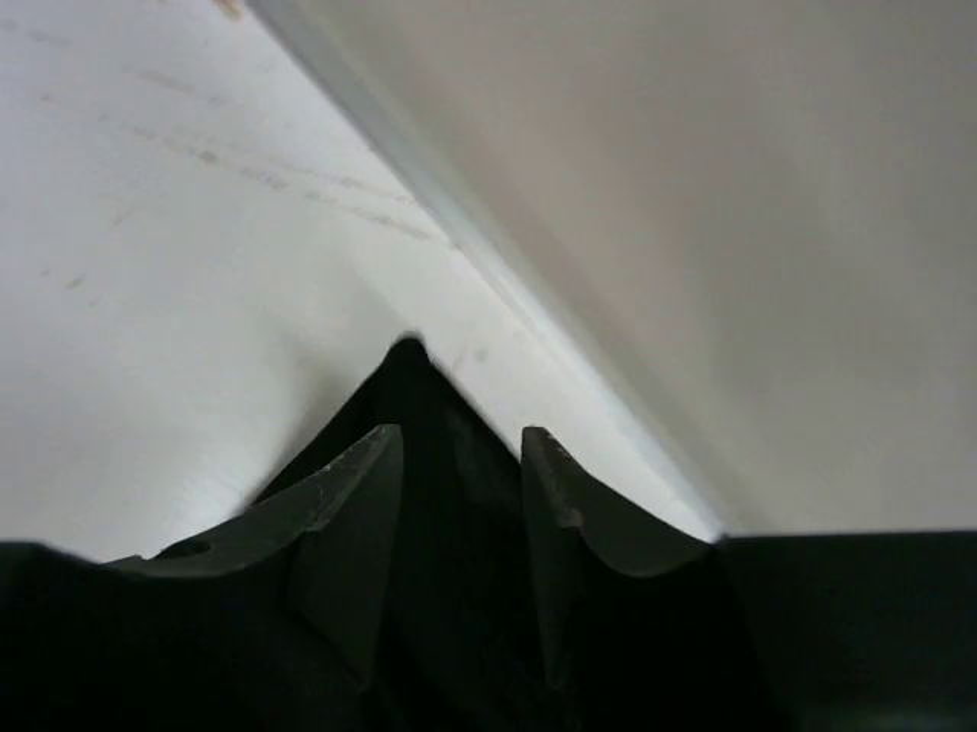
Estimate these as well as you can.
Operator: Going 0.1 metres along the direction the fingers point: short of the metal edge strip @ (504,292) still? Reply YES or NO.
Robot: YES
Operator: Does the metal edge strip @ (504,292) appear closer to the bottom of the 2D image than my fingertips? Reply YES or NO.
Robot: NO
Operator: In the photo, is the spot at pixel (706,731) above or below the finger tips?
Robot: below
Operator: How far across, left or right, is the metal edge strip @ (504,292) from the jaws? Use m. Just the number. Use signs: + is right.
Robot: 0.024
